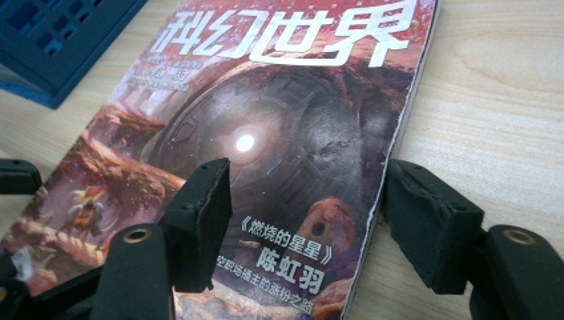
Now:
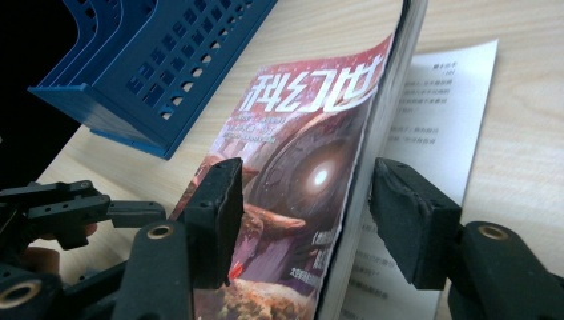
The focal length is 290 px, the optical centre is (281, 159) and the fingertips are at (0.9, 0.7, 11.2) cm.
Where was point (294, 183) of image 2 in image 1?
[208, 142]
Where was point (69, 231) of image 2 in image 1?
out of view
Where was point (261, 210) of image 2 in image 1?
[163, 172]
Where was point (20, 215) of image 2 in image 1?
out of view
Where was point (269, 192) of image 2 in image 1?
[175, 151]
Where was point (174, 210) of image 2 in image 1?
[55, 171]
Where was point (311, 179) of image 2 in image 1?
[231, 142]
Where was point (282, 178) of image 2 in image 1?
[193, 134]
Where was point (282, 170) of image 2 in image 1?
[193, 124]
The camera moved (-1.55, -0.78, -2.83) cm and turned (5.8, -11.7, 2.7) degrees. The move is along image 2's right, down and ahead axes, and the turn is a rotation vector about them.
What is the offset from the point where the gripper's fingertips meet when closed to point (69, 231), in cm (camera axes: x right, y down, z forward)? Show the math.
In image 1: out of view, so can't triangulate
Estimated depth ≈ 21.1 cm
Right of the camera ≈ -15.6 cm
Down from the camera ≈ 5.3 cm
From the fingertips = (right, down, depth) − fingertips = (-15.6, 5.3, 21.1) − (0.9, 0.7, 11.2) = (-16.5, 4.6, 9.9) cm
If I closed now, would that point be between the fingertips? no
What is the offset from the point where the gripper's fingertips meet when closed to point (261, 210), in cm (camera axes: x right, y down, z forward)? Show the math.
In image 1: (163, 172)
Lens distortion: small
Without the rotation = (163, 172) rotated by (-5.8, 11.7, -2.7) degrees = (228, 204)
Shift in x = 228 − 261 = -33 px
Pixels from centre = 228 − 281 = -53 px
Depth = (focal length × move right − pixels from centre × move ahead) / shift = (290 × (-1.55) − (-53) × (-2.83)) / (-33) = (-449.5 − 149.99) / (-33) = -599.49 / (-33) = 18.2 cm
Right of the camera = (x − centre x) × depth / focal length = (261 − 281) × 18.2 / 290 = -1.3 cm
Down from the camera = (y − centre y) × depth / focal length = (210 − 159) × 18.2 / 290 = 3.2 cm
From the fingertips = (right, down, depth) − fingertips = (-1.3, 3.2, 18.2) − (0.9, 0.7, 11.2) = (-2.2, 2.5, 7.0) cm
If I closed now, would that point be between the fingertips? no
